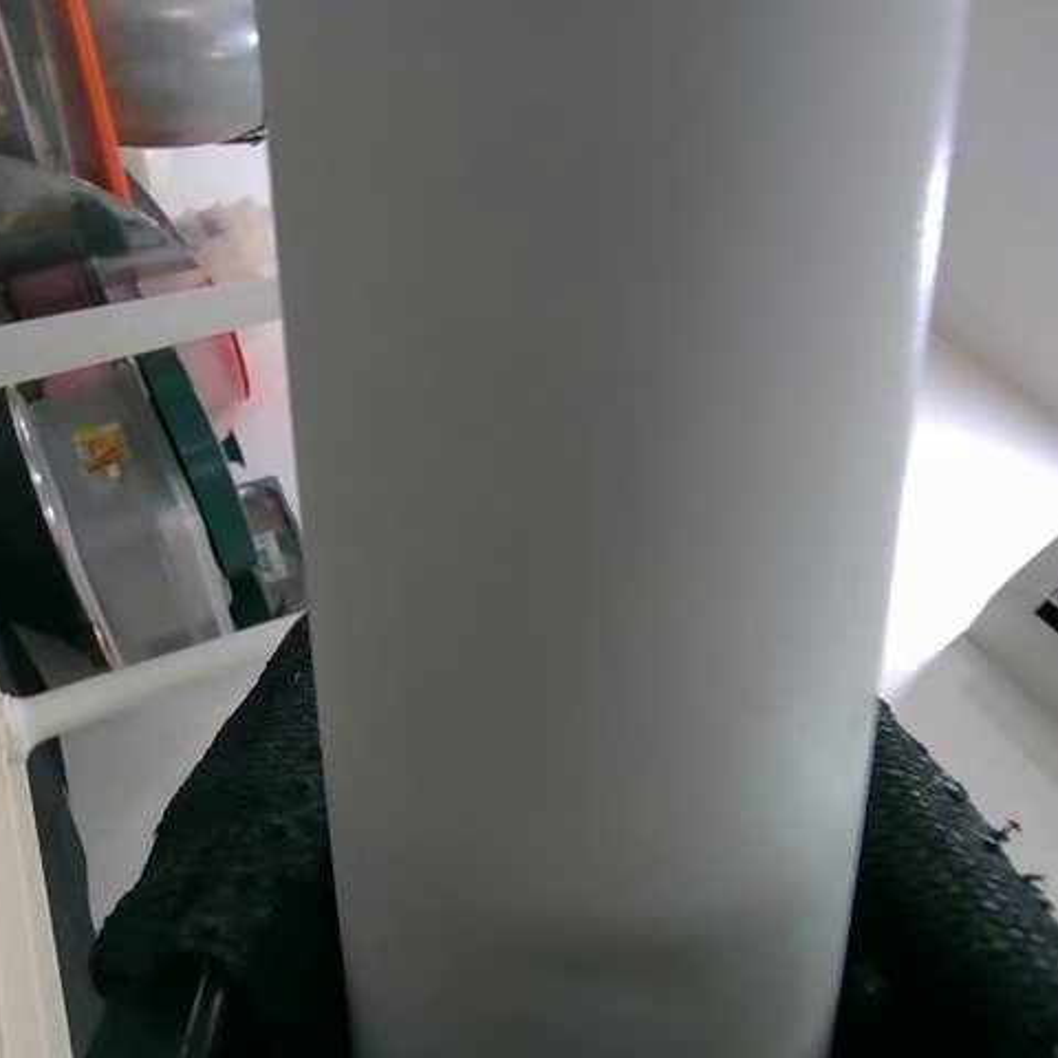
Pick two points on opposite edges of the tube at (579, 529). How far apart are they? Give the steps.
Physical span ≈ 4.3 cm
Edges: (307, 529), (898, 529)
Span in the image = 898 - 307 = 591 px
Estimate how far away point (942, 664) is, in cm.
100.5
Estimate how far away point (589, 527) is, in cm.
5.9
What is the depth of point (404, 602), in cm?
6.1
